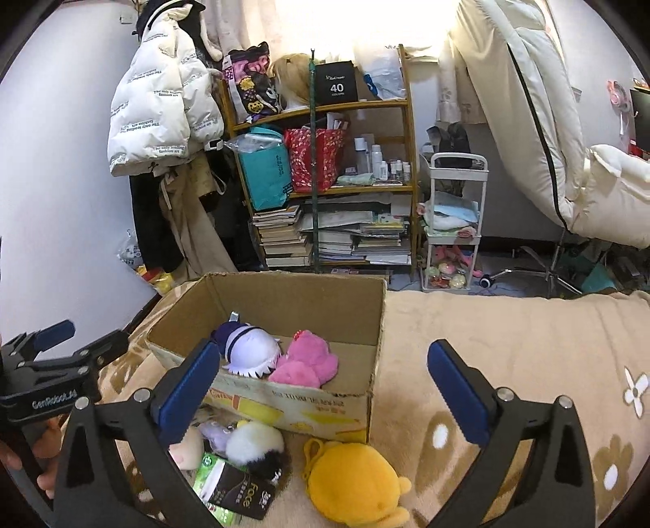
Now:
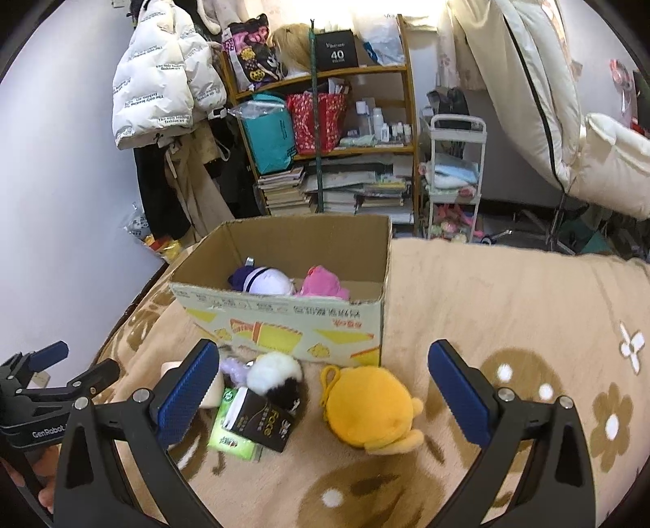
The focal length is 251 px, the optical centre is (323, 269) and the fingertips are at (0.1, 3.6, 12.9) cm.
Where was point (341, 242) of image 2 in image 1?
[332, 305]
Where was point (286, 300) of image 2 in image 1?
[264, 385]
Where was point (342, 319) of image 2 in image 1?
[325, 406]
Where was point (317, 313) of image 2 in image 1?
[297, 399]
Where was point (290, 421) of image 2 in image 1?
[270, 491]
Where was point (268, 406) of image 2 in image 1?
[247, 479]
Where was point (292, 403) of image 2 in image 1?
[273, 474]
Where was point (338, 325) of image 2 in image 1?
[321, 410]
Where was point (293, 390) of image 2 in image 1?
[274, 461]
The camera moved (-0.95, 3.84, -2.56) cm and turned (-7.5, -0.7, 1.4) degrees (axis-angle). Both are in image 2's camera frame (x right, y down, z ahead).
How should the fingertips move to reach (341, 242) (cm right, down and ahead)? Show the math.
Match in image 1: (332, 305)
Lens distortion: small
Corrected for the turn = (332, 305) rotated by (7.5, 0.7, -1.4) degrees = (335, 272)
Disparity in y = 272 - 242 = 30 px
Pixels from centre = 272 - 269 = 3 px
Depth = (focal length * move down - pixels from centre * move ahead) / disparity = (251 * 3.84 - 3 * (-2.56)) / 30 = (963.84 - (-7.68)) / 30 = 971.52 / 30 = 32.4 cm
Right of the camera = (x - centre x) * depth / focal length = (341 - 323) * 32.4 / 251 = 2.3 cm
Down from the camera = (y - centre y) * depth / focal length = (242 - 269) * 32.4 / 251 = -3.5 cm
Offset = (right, down, depth) - fingertips = (2.3, -3.5, 32.4) - (0.1, 3.6, 12.9) = (2.2, -7.1, 19.5) cm
Would closing now pinch that exact spot? no
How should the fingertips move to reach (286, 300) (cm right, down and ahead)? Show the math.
Match in image 1: (264, 385)
Lens distortion: too large to triangulate
Depth ~ 20.6 cm
Right of the camera = (x - centre x) * depth / focal length = (286 - 323) * 20.6 / 251 = -3.0 cm
Down from the camera = (y - centre y) * depth / focal length = (300 - 269) * 20.6 / 251 = 2.5 cm
Offset = (right, down, depth) - fingertips = (-3.0, 2.5, 20.6) - (0.1, 3.6, 12.9) = (-3.1, -1.1, 7.7) cm
Would closing now pinch that exact spot? no
